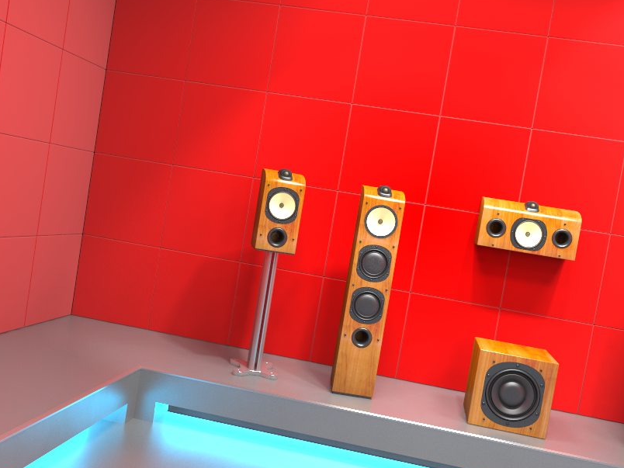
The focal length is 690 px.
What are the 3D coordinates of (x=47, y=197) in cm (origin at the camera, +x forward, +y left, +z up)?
(374, 143, 20)

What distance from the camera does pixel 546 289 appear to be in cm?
376

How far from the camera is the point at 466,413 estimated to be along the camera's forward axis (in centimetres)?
337

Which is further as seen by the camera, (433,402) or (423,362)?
(423,362)

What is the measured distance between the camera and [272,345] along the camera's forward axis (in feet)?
13.2

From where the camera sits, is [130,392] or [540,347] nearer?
[130,392]

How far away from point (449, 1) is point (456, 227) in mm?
1249

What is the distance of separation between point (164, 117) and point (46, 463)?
213 cm

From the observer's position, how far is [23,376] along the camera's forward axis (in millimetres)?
2901

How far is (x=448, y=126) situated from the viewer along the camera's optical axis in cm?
382

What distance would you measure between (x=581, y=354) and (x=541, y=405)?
2.29 feet

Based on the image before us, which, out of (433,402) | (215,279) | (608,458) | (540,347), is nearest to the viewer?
(608,458)

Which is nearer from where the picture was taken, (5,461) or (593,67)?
(5,461)

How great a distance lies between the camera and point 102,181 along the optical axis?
13.6 ft

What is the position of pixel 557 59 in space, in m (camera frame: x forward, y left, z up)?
(3.72, -1.33, 0.94)

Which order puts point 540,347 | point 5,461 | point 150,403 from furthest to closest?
point 540,347, point 150,403, point 5,461

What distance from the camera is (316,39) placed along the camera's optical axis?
3932 millimetres

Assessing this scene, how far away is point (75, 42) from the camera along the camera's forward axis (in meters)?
3.76

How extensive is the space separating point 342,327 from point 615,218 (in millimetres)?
1607

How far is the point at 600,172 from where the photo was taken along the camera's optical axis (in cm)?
370

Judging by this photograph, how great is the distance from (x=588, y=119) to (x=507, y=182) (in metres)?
0.54

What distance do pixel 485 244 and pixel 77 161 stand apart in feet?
7.69

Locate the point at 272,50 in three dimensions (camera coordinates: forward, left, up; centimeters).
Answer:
(397, 23, 106)
